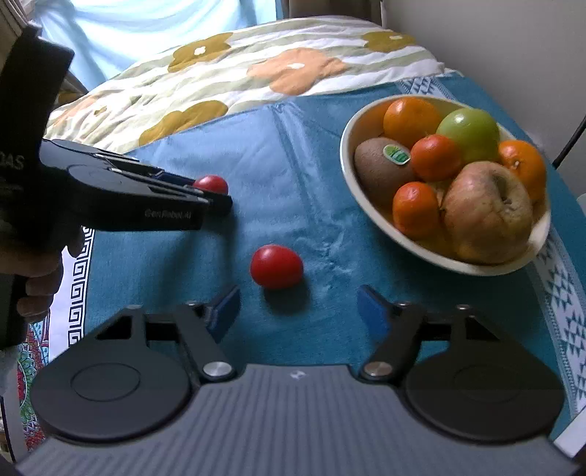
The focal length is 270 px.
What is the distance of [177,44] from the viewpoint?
1.140m

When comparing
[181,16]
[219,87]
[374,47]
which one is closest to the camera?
[219,87]

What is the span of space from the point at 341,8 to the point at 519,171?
4.622 feet

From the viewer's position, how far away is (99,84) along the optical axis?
3.681 ft

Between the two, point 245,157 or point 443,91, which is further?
point 443,91

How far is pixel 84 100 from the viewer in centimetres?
81.3

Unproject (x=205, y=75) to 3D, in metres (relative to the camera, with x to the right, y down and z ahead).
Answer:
(-0.293, -0.486, 0.759)

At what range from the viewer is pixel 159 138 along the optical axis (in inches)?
24.51

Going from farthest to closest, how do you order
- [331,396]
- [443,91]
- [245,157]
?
[443,91]
[245,157]
[331,396]

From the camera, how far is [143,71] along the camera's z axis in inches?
34.62

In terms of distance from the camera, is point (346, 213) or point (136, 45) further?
point (136, 45)

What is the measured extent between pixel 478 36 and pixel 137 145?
1146 mm

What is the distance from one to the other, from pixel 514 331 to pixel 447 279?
7.6cm

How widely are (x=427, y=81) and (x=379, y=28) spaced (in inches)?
34.54

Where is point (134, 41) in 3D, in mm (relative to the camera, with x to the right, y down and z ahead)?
(-867, -985, 1029)

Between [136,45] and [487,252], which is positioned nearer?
[487,252]

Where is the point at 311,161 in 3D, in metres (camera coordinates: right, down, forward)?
(0.014, -0.059, 0.252)

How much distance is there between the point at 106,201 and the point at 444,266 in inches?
7.25

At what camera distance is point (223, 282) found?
0.649ft

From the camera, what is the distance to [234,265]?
205 millimetres

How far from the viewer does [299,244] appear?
207 mm

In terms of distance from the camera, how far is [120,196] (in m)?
0.100
